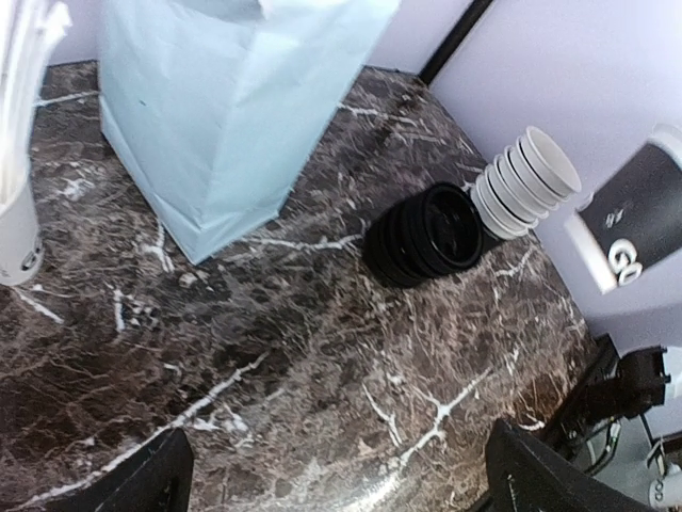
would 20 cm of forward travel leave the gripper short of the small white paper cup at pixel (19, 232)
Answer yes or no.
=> no
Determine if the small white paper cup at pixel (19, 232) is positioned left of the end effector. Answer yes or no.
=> yes
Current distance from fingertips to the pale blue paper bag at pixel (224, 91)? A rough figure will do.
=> I'd put it at 18 cm.
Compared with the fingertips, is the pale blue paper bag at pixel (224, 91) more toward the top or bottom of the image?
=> The pale blue paper bag at pixel (224, 91) is closer to the top edge than the fingertips.
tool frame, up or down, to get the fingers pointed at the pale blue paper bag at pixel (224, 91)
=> It's up in the gripper's frame.
